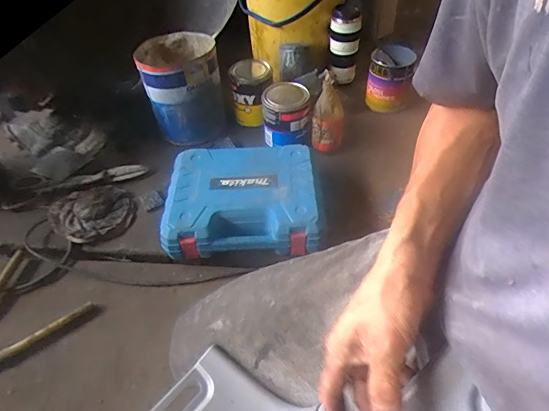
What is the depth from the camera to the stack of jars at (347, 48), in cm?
106.5
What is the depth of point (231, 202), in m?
0.75
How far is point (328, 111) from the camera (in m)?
0.85
